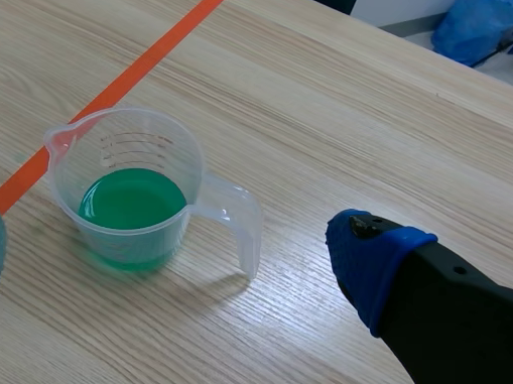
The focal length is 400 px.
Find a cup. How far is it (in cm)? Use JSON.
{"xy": [121, 138], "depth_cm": 27.3}
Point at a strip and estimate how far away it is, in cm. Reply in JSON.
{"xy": [16, 186], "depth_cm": 31.7}
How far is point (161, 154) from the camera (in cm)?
28.6
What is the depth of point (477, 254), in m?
0.328
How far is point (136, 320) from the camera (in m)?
0.276
